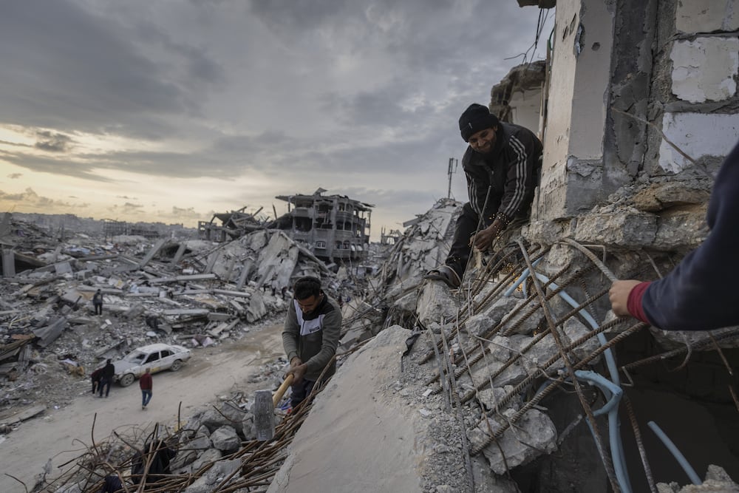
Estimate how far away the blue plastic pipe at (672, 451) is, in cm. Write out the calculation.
Endpoints: (650, 421), (700, 484)
Actual span ≈ 40.0 cm
Span in the image = √((700 - 650)² + (484 - 421)²) = 80 px
Focal length ≈ 330 px
Depth = focal length × actual span / span in the image = 330 × 40.0 / 80 = 165.0 cm
